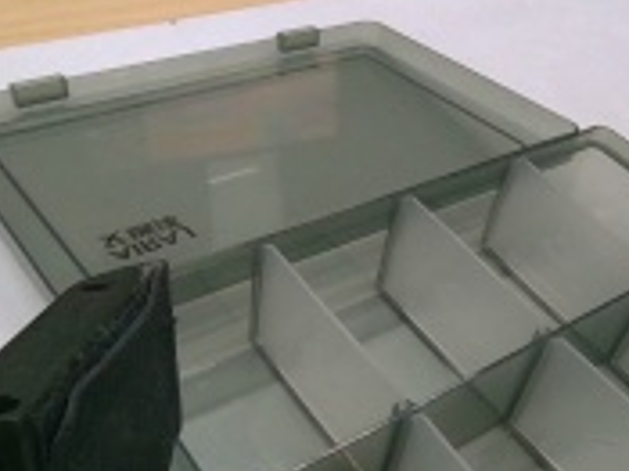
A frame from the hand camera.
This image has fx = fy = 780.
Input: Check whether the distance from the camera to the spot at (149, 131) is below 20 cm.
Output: No.
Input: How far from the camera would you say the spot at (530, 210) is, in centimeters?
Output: Approximately 25.9 cm.
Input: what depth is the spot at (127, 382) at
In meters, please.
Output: Approximately 0.091 m.
